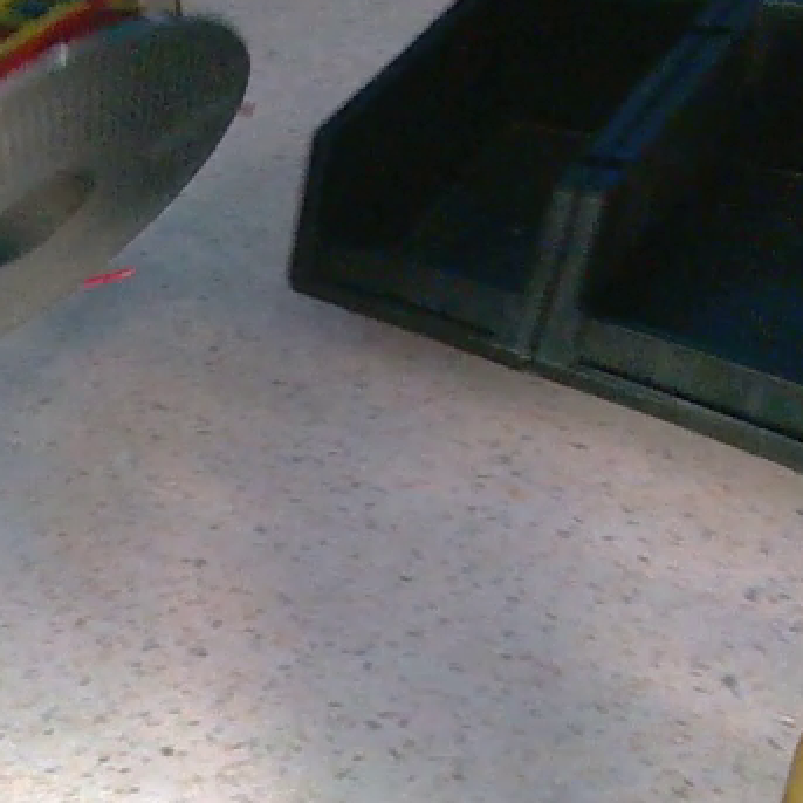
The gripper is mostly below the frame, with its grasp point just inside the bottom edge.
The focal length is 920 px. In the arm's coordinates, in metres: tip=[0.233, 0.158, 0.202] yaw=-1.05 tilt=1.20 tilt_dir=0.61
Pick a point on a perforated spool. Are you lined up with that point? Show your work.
Perforated spool: pixel (15, 204)
Spot straight below the gripper: below the image
Gap right in the image ≈ -0.119 m
Gap up in the image ≈ 0.227 m
Image right, in the arm's axes = (cos(yaw), sin(yaw)) = (cos(-1.05), sin(-1.05)) = (0.498, -0.867)
Image up, in the arm's axes = (-sin(yaw), cos(yaw)) = (0.867, 0.498)
Move = gap right × image right + gap up × image up = -0.119 × (0.498, -0.867) + 0.227 × (0.867, 0.498) = (0.138, 0.216) m
New position = tip + move = (0.233, 0.158) + (0.138, 0.216) = (0.371, 0.374) m
Length of the move = √(0.138² + 0.216²) = 0.256 m
Lined up (within 0.02 m)? 0.256 ≥ 0.02, so no
